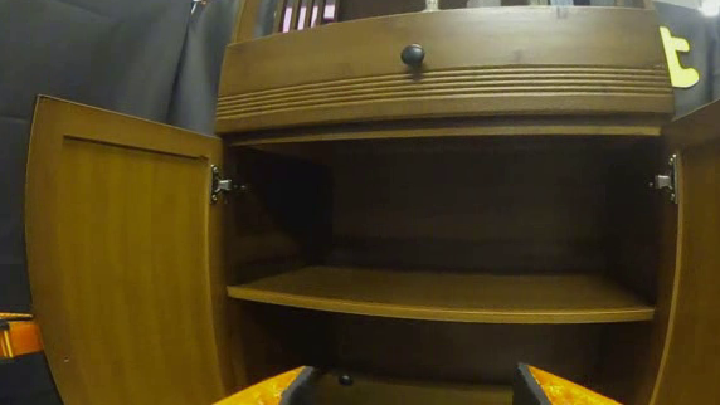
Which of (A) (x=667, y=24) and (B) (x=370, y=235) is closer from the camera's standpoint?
(B) (x=370, y=235)

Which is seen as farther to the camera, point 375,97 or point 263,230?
point 263,230

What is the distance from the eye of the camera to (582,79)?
0.350 metres

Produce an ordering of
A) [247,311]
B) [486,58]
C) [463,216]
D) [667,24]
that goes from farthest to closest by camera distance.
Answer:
1. [667,24]
2. [463,216]
3. [247,311]
4. [486,58]

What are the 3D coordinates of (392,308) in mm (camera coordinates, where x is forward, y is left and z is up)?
(417, -32, -129)

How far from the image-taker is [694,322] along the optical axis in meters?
0.253

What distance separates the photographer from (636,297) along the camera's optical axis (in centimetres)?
38.7

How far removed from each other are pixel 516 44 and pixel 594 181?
1.329 ft

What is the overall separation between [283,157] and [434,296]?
0.356m

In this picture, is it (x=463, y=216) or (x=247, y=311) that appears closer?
(x=247, y=311)

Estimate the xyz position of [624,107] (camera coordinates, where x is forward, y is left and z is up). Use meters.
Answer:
(0.331, -0.260, 0.110)

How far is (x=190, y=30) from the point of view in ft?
3.861

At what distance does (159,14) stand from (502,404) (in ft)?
4.937

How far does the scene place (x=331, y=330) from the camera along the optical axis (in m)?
0.815

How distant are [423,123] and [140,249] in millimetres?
341

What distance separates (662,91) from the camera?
1.033 ft

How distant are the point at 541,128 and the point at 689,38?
119.0 cm

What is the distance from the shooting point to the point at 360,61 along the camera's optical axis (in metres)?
0.441

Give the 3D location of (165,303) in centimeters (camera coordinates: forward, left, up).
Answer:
(41.9, 22.9, -13.0)

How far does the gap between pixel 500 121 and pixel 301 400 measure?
1.151 ft

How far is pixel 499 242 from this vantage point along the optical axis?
0.716 meters

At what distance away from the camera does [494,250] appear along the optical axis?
719 millimetres

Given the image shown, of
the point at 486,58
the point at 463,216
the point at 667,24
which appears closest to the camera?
the point at 486,58
